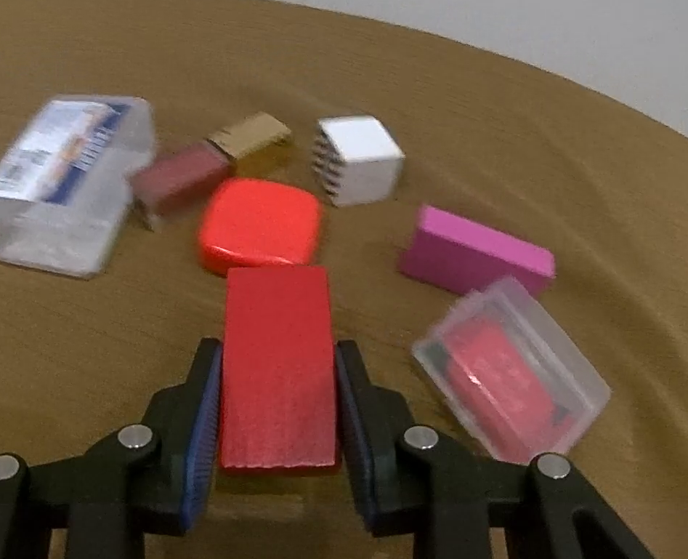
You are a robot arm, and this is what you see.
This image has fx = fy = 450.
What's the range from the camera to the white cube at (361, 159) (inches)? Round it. roughly 8 in
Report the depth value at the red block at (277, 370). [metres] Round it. roughly 0.11 m
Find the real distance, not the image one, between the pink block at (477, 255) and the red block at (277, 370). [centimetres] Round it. roughly 10 cm
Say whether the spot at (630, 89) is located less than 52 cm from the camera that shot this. yes
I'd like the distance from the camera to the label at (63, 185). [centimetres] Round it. roughly 15 cm
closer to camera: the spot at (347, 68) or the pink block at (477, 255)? the pink block at (477, 255)
